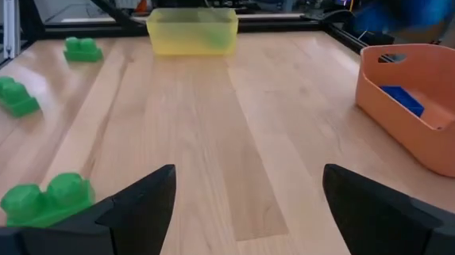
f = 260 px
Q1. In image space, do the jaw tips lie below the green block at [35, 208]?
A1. no

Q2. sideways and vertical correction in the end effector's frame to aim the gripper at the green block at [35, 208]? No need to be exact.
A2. left 0.16 metres; down 0.08 metres

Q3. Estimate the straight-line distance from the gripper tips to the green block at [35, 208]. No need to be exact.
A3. about 0.19 metres

